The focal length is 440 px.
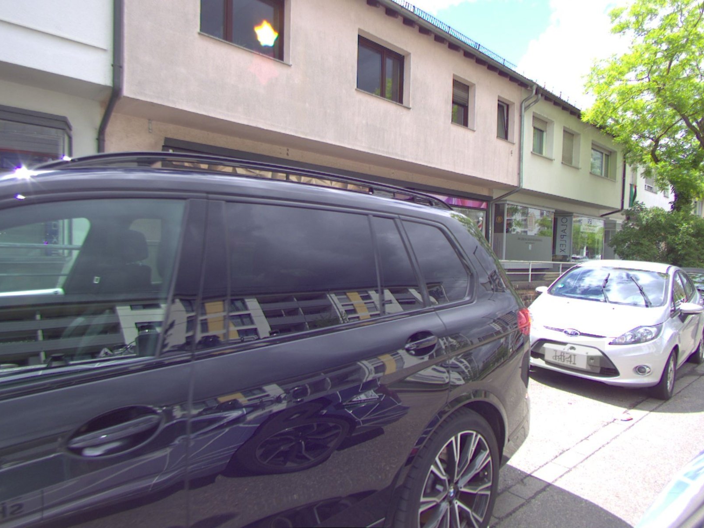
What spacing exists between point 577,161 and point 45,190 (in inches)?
767

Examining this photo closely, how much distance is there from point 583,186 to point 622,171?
4.66 meters

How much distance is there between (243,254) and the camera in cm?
146

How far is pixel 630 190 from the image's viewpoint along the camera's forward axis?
21723mm

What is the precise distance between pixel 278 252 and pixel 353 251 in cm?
50

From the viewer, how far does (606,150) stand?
65.6ft

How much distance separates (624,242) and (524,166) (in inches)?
173

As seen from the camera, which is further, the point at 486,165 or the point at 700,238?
the point at 700,238

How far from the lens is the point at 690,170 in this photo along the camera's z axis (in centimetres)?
1452

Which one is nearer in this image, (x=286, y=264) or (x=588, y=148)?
(x=286, y=264)

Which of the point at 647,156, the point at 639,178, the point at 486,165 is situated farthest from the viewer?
the point at 639,178

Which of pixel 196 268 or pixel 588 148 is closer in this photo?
pixel 196 268

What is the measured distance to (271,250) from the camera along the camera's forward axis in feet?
5.39

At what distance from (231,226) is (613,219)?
83.0ft

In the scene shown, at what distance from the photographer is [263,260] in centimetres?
162

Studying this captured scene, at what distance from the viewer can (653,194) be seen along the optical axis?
950 inches

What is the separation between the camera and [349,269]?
2.18m

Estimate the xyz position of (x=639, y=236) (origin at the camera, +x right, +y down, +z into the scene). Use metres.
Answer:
(9.40, -0.87, 14.71)

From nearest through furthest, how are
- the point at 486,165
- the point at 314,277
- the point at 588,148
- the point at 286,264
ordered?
the point at 286,264 < the point at 314,277 < the point at 486,165 < the point at 588,148

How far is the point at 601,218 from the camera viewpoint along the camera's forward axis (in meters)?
21.6

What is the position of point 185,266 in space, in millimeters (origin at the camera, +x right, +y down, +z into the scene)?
(-535, 7, 1381)

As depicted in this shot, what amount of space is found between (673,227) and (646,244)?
102 cm

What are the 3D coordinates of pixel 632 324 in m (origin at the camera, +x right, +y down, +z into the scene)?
(3.01, 0.63, 4.81)
